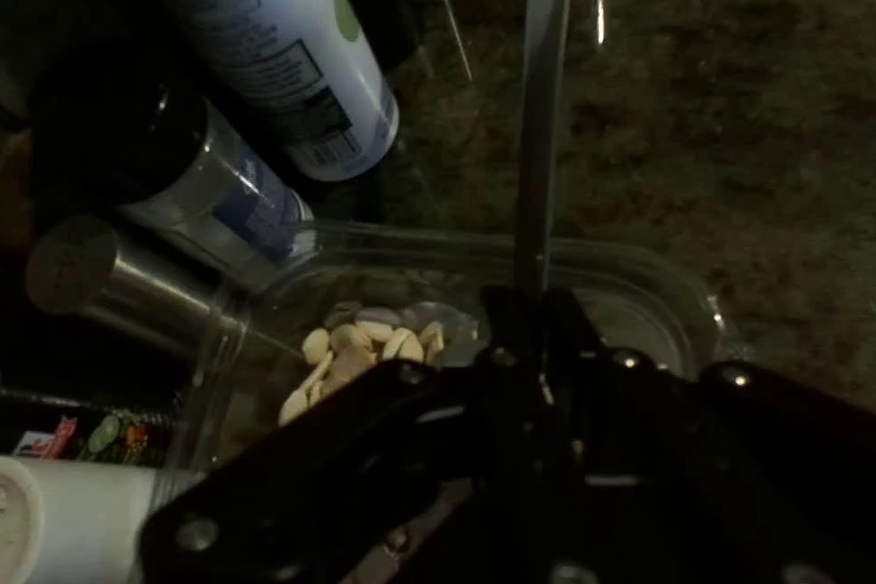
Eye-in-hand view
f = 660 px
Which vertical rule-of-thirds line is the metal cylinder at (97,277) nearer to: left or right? Left
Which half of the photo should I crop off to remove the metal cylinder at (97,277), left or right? Left
